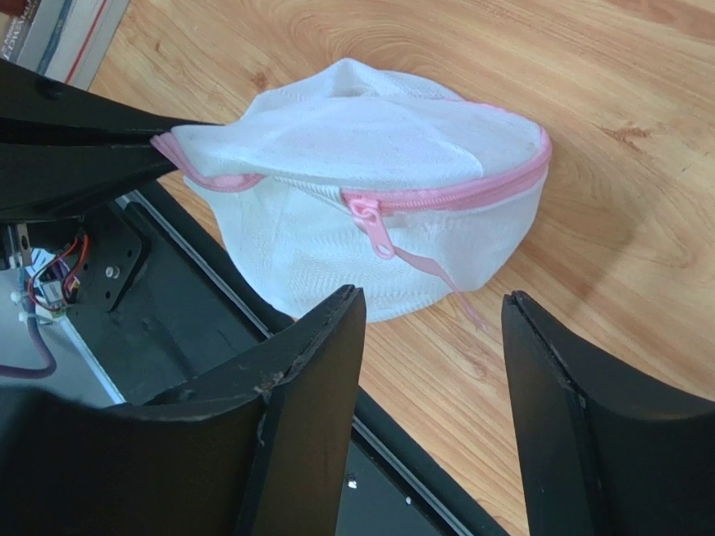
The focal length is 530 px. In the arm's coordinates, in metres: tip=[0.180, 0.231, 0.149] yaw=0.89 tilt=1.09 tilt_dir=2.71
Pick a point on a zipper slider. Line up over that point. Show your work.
Zipper slider: at (363, 206)
Going straight down, the gripper lands at: (548, 308)
Error right in the image ≈ -0.030 m
Error up in the image ≈ 0.031 m
Image right, in the arm's axes = (cos(yaw), sin(yaw)) = (cos(0.89), sin(0.89)) = (0.629, 0.777)
Image up, in the arm's axes = (-sin(yaw), cos(yaw)) = (-0.777, 0.629)
Move = error right × image right + error up × image up = -0.030 × (0.629, 0.777) + 0.031 × (-0.777, 0.629) = (-0.043, -0.004) m
New position = tip + move = (0.180, 0.231) + (-0.043, -0.004) = (0.137, 0.227) m
Length of the move = √((-0.043)² + (-0.004)²) = 0.043 m
Already lined up (within 0.02 m)? 0.043 ≥ 0.02, so no
